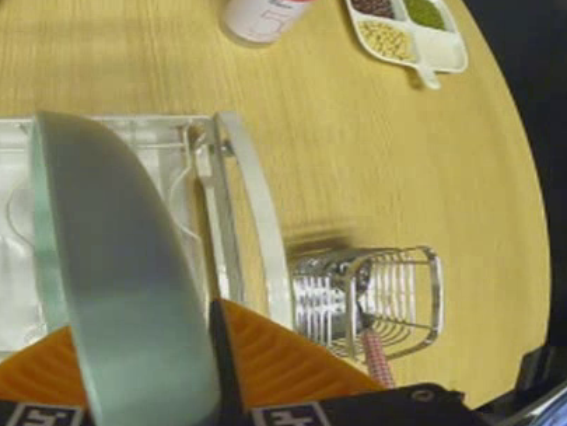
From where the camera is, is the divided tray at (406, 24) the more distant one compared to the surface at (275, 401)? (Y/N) Y
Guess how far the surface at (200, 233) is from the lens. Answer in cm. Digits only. 29.6
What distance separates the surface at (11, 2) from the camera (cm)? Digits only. 23.1
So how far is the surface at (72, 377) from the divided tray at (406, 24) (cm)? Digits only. 49.8
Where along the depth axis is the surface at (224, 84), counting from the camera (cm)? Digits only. 32.3
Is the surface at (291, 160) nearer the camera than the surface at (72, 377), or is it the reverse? surface at (72, 377)
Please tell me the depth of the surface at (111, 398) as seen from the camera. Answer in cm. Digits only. 7.2
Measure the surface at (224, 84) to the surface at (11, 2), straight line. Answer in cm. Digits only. 21.3
